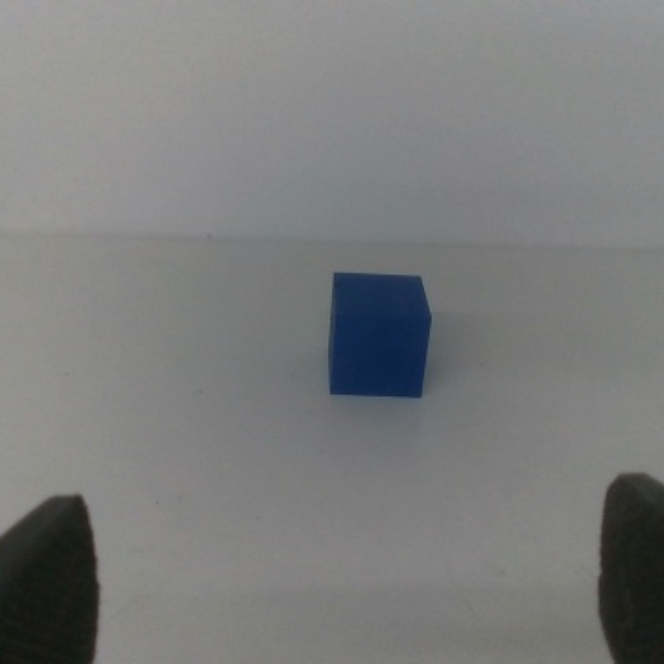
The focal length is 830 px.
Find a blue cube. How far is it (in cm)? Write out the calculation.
Location: (379, 329)
Opposite edges: (376, 396), (383, 276)
Apparent span = √((383 − 376)² + (396 − 276)²) = 120 px
Actual span ≈ 6.8 cm
Depth = focal length × actual span ÷ apparent span = 830 × 6.8 ÷ 120 = 47.0 cm
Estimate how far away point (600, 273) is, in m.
0.623
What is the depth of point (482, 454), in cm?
42.1
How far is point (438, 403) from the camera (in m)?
0.461
